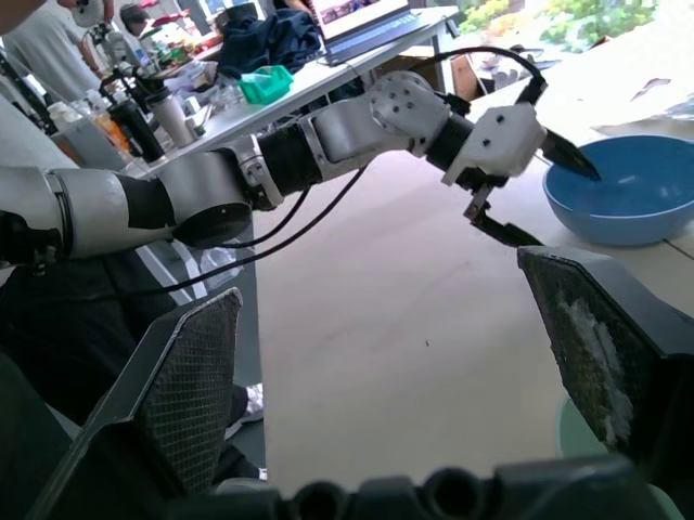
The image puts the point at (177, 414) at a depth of 6.9 cm.
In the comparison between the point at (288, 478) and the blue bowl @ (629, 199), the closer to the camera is the point at (288, 478).
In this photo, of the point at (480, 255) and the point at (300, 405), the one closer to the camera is the point at (300, 405).
